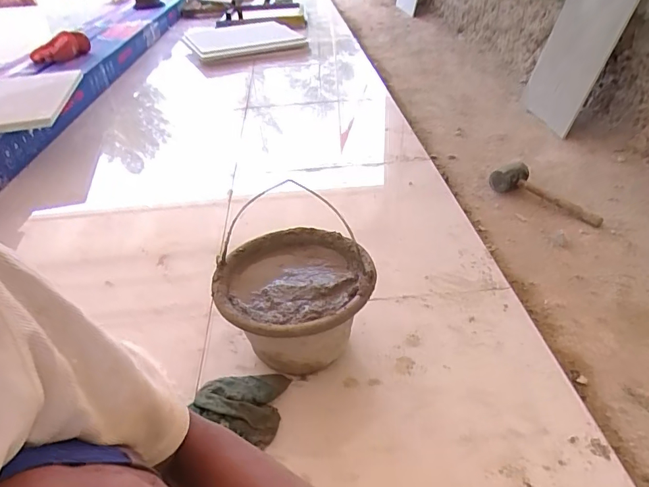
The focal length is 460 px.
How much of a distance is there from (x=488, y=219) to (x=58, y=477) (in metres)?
1.132

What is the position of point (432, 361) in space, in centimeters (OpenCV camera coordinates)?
(18.3, 20.1, 77.9)

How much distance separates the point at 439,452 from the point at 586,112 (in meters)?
1.334

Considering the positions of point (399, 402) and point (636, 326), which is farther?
point (636, 326)

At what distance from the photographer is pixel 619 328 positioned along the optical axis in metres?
0.850

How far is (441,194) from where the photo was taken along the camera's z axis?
121.2 cm

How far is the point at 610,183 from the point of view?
4.058ft

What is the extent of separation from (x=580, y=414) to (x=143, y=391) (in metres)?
0.653

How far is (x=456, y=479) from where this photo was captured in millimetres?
614

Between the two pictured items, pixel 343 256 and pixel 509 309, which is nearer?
pixel 343 256

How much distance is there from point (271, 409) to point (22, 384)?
567mm

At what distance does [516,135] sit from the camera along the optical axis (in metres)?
1.509

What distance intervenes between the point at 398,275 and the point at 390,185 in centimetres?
44.8

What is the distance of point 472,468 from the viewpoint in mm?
626

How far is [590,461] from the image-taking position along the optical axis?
0.624 meters

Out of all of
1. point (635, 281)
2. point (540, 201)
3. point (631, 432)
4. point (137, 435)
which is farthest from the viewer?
point (540, 201)

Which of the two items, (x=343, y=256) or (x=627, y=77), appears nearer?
(x=343, y=256)

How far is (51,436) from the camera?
0.210 m

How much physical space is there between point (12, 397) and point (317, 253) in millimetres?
652

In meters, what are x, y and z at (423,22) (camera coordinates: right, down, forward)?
(0.500, -1.118, 2.312)

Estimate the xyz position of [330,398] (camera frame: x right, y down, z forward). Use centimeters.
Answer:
(0.9, 25.0, 73.9)

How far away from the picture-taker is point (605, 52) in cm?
140.2

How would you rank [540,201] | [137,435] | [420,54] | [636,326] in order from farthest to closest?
[420,54] → [540,201] → [636,326] → [137,435]
